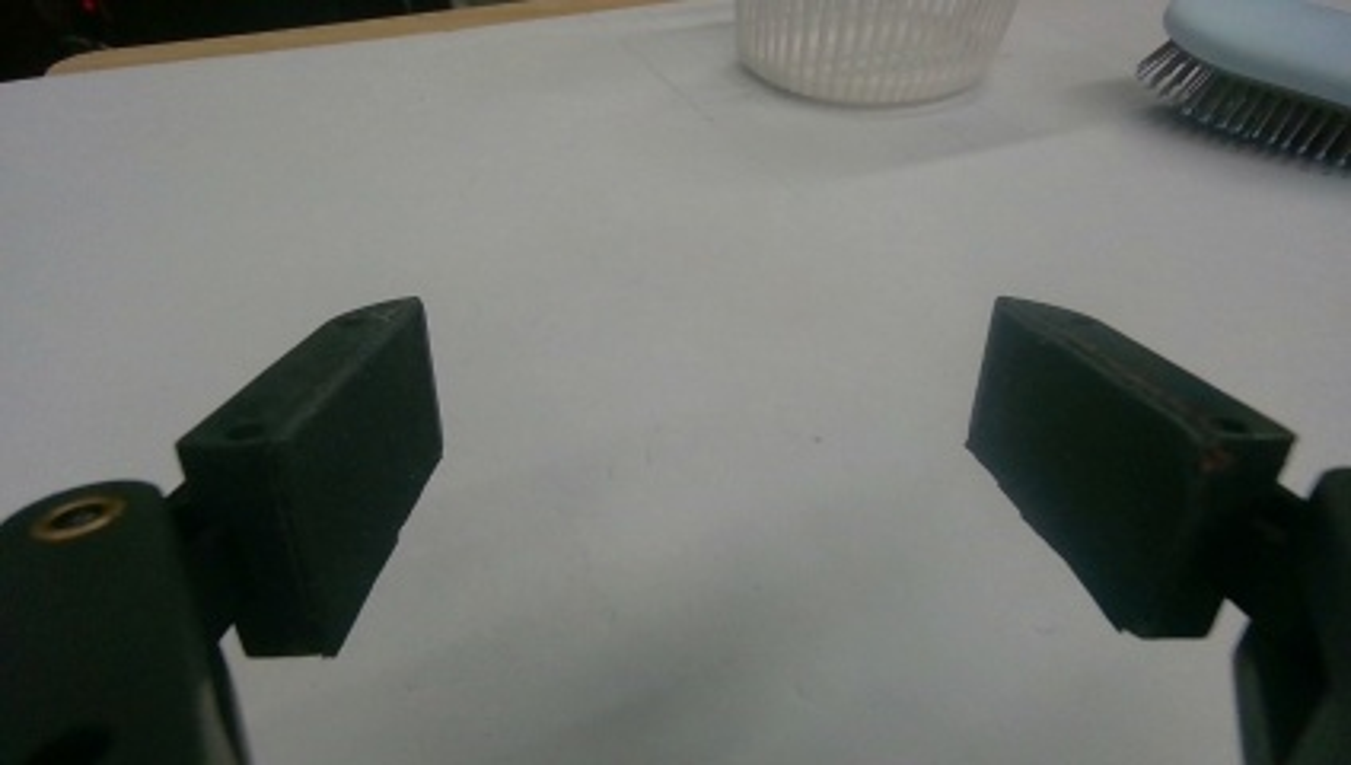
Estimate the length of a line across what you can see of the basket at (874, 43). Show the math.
True span ≈ 11.7 cm
Edge pixels: (737, 52), (995, 52)
Span in the image = 995 − 737 = 258 px
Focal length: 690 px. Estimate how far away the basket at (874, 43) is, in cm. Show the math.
Depth = focal length × true span / span in the image = 690 × 11.7 / 258 = 31.3 cm
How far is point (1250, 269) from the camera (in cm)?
23.2
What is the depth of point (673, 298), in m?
0.210
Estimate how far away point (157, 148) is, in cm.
26.6
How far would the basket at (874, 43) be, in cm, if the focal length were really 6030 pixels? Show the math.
Depth = focal length × true span / span in the image = 6030 × 11.7 / 258 = 273.5 cm
